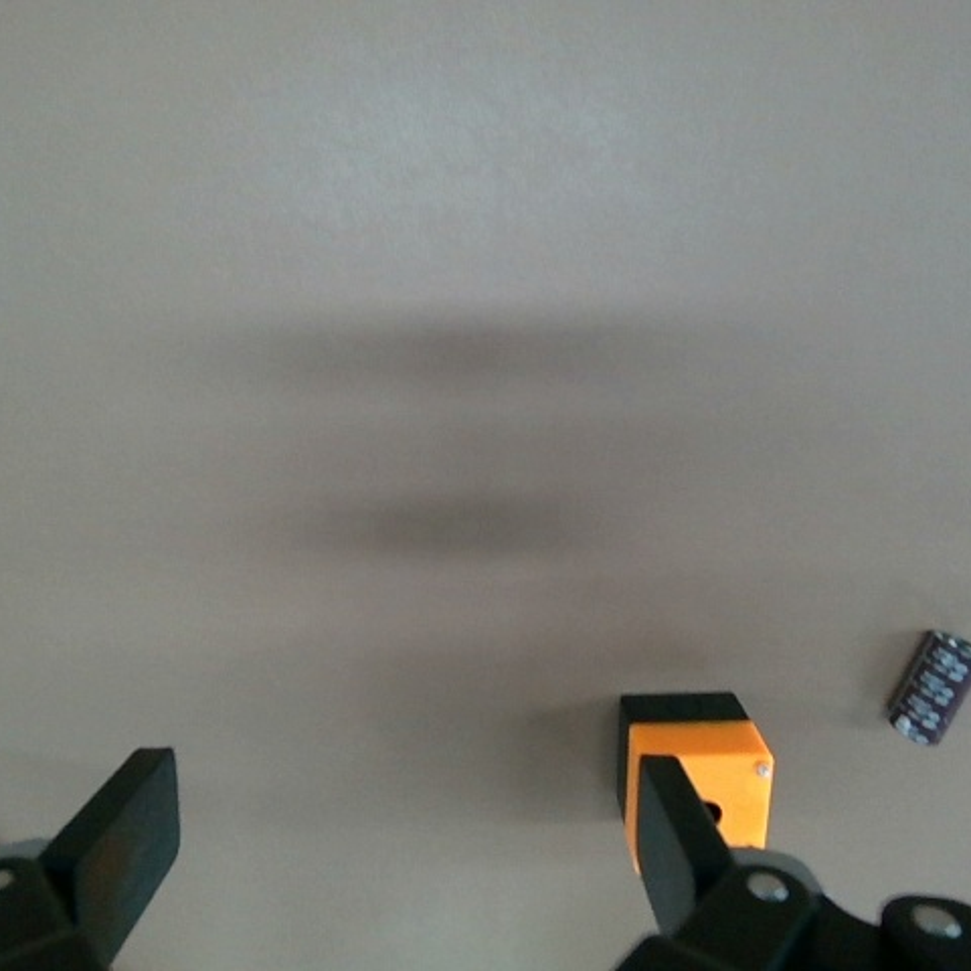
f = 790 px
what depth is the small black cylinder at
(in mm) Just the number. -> 449
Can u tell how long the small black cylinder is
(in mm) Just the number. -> 66
